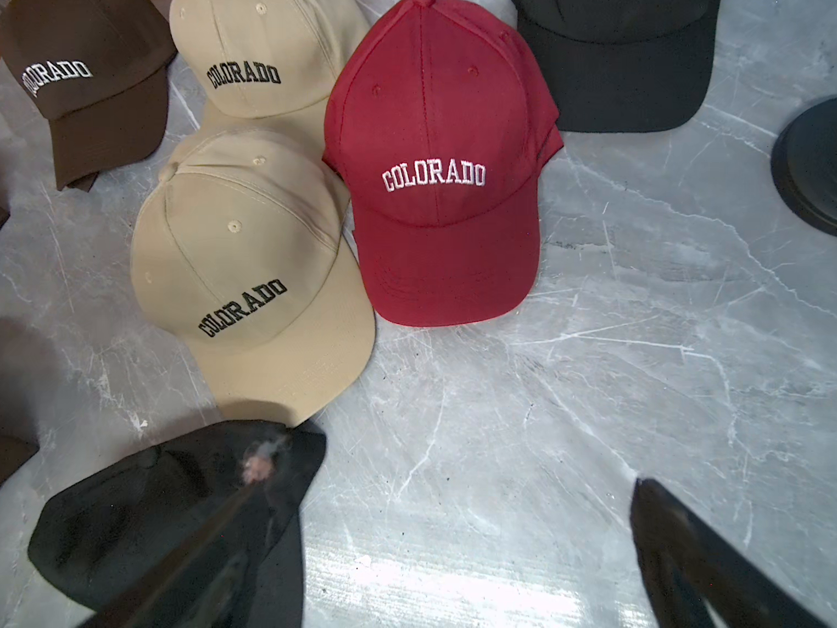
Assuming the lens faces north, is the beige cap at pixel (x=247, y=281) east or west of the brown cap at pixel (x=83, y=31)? east
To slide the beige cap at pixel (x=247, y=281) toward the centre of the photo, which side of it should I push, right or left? left
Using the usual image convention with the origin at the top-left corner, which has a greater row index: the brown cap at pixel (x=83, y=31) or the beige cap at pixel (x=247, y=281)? the beige cap
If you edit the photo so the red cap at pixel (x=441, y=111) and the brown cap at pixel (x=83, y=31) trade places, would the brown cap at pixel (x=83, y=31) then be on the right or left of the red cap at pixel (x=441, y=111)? right
